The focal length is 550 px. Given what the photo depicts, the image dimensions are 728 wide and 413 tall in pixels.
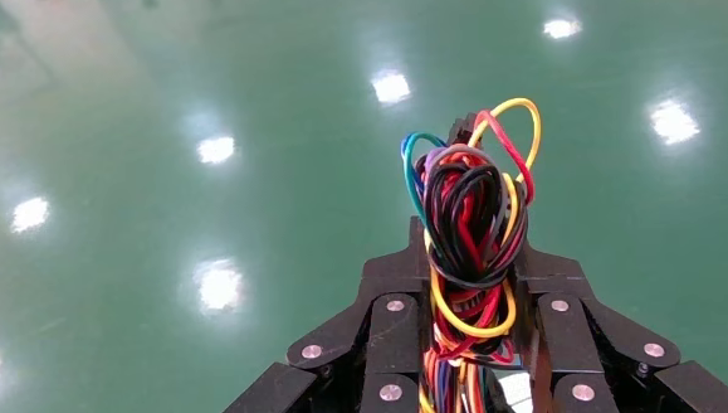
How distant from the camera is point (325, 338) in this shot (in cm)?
10.9

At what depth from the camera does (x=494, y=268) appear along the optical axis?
13.2 cm

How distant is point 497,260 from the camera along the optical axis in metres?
0.13

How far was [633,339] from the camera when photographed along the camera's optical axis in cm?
10.1

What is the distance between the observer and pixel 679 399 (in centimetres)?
8.5

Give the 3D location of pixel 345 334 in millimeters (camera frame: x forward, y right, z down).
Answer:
(110, -4, 26)

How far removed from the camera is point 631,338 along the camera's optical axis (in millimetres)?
102

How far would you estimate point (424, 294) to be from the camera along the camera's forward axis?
4.91 inches

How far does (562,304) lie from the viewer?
0.11 m

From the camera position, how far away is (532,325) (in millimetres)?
117
